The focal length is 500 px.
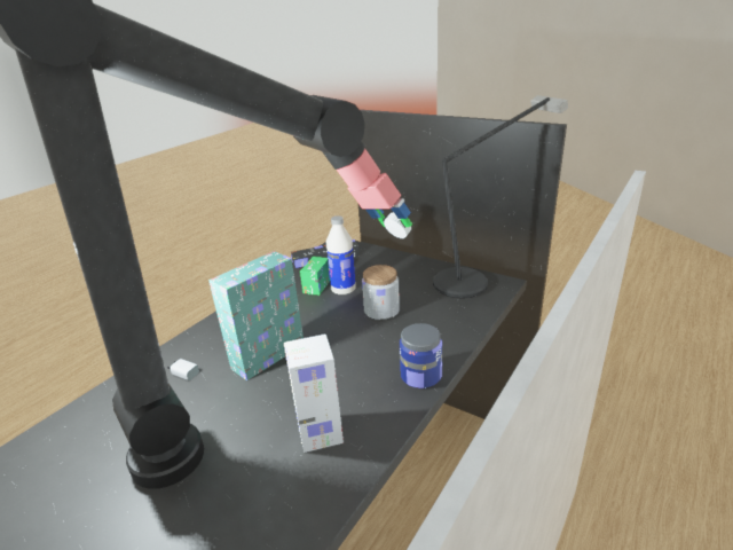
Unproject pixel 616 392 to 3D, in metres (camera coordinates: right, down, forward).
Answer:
(0.961, 0.451, 1.907)

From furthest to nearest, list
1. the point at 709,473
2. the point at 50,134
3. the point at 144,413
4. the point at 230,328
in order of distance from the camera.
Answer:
the point at 709,473, the point at 230,328, the point at 144,413, the point at 50,134

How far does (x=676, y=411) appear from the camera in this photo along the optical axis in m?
1.80

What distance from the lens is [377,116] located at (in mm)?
1519

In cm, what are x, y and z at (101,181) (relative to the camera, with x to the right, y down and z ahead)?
(-32.3, -11.4, 60.6)

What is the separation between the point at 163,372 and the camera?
2.512ft

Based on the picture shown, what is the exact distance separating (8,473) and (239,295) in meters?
0.49

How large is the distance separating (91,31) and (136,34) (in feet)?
0.20

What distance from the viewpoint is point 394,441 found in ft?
2.82

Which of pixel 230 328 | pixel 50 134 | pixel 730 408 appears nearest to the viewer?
pixel 50 134

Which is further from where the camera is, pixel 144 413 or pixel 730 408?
pixel 730 408

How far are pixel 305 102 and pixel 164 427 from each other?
554 millimetres

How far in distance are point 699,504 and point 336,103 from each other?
157.2 centimetres

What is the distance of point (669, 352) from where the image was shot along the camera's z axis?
2092 mm

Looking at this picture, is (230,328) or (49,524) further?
(230,328)

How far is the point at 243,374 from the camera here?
1022 mm

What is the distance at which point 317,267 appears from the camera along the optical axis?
1.30 meters

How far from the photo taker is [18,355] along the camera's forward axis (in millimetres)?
2350

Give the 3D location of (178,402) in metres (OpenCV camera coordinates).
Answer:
(-0.296, 0.200, 0.779)

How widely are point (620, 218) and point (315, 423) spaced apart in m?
0.62

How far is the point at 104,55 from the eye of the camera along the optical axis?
1.873 ft

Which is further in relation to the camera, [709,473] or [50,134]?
[709,473]

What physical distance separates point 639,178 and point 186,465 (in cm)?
101.3
